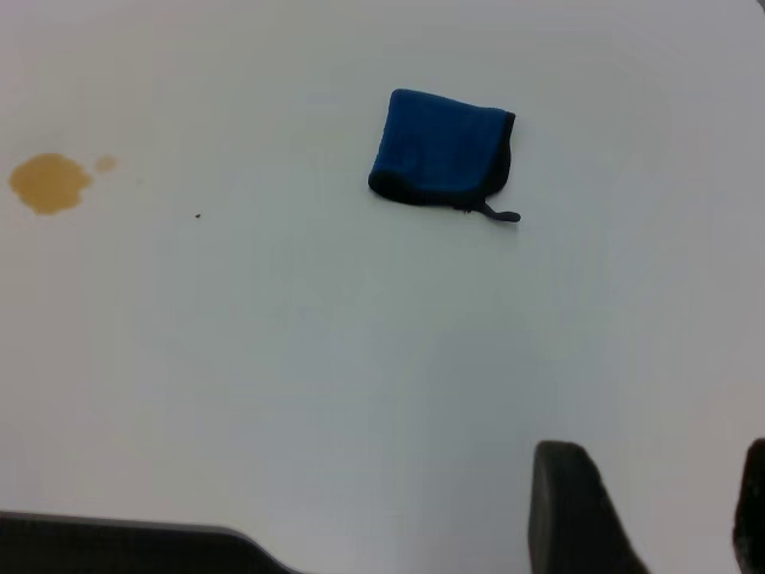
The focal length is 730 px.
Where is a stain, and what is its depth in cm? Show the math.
Location: (49, 182)
Opposite edges: (30, 206), (68, 159)
Span in the image = √((68 − 30)² + (206 − 159)²) = 60 px
Real span ≈ 5.2 cm
Depth = focal length × real span / span in the image = 730 × 5.2 / 60 = 63.3 cm
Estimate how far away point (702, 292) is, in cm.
55.4
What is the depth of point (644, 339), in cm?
53.2
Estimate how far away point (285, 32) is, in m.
0.71
